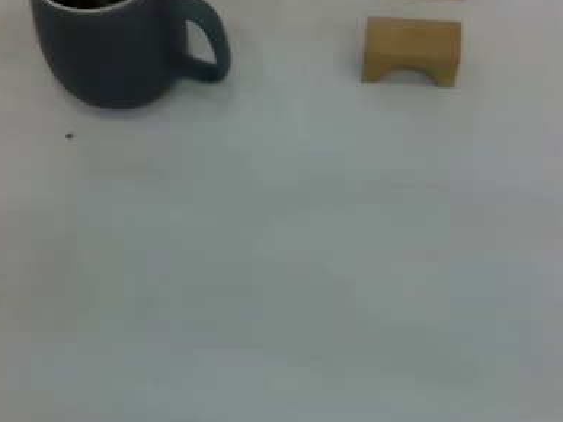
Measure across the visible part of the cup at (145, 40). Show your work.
Physical span ~ 11.2 cm
Endpoints: (38, 40), (229, 40)
Span in the image = 229 - 38 = 191 px
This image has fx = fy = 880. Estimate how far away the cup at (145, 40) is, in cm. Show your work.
Distance from the camera = focal length * physical span / span in the image = 880 * 11.2 / 191 = 51.6 cm
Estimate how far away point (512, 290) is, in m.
0.51
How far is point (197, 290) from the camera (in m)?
0.52
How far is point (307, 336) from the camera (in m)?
0.50
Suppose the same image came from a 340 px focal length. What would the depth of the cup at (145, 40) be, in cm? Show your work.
Distance from the camera = focal length * physical span / span in the image = 340 * 11.2 / 191 = 19.9 cm
